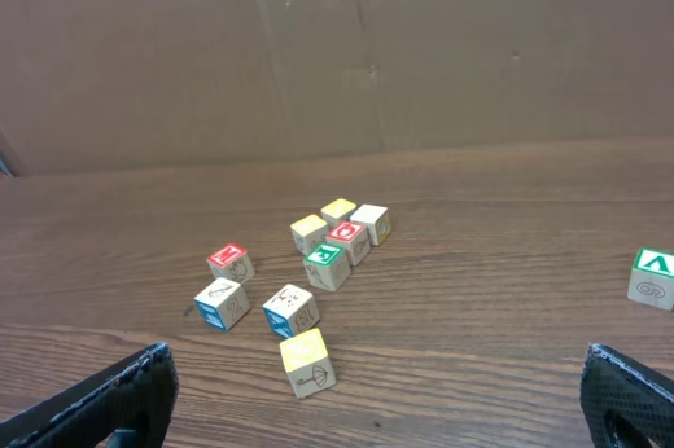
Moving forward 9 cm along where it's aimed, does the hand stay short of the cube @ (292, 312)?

Yep.

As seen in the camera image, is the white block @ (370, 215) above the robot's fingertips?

Yep.

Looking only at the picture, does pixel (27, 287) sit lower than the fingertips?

Nope.

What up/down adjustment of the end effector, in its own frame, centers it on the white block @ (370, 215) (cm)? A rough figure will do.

down 11

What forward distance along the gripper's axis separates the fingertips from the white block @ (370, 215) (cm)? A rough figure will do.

32

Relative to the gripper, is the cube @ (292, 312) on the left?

Yep.

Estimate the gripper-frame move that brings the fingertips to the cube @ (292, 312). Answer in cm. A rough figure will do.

left 7, down 14, forward 19

